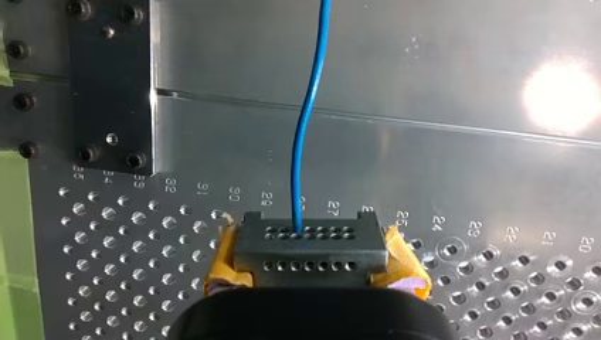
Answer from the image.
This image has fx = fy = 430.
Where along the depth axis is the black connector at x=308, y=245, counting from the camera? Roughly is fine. ~12 cm
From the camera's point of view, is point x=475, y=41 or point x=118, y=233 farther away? point x=118, y=233
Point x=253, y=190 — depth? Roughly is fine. ~25 cm
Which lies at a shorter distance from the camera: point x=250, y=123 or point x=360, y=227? point x=360, y=227
